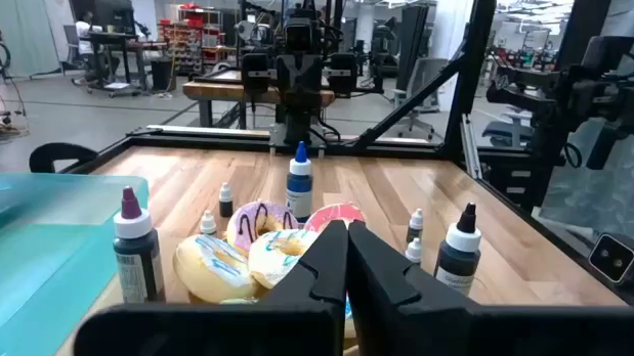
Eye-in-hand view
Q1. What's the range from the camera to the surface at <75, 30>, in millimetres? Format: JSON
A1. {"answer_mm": 4873}

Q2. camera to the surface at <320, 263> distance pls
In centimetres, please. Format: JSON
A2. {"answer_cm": 7.4}

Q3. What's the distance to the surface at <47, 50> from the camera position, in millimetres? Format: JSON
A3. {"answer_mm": 4889}

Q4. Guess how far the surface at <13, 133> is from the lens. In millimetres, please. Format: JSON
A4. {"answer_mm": 3259}

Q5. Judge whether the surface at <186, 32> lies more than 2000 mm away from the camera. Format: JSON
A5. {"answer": true}

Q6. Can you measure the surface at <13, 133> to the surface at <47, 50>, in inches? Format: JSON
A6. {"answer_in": 94.1}

